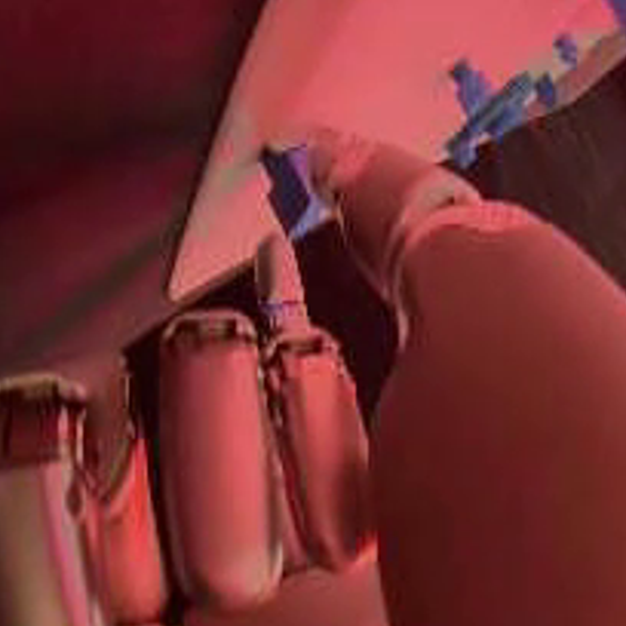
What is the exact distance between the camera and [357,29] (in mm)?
83

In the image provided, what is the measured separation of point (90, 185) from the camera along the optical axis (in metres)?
0.10

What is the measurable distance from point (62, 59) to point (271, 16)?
4.7 centimetres

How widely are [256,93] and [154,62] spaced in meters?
0.03

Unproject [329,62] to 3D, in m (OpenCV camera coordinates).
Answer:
(0.003, -0.046, 0.089)

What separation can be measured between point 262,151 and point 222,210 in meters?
0.03

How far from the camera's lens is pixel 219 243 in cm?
18.9

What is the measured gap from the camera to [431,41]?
11.0 cm

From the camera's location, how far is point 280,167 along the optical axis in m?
0.12

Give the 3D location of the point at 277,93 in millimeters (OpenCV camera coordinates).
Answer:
(-10, -43, 97)

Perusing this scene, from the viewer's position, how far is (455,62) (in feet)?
0.44

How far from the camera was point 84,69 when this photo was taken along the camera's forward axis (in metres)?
0.07

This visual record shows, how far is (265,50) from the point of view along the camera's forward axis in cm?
9.4

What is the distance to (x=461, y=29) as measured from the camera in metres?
0.11

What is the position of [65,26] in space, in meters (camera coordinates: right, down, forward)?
(-0.046, -0.040, 0.062)

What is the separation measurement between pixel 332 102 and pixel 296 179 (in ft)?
0.07

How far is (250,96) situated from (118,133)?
3.4 cm

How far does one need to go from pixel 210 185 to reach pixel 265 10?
0.06 meters
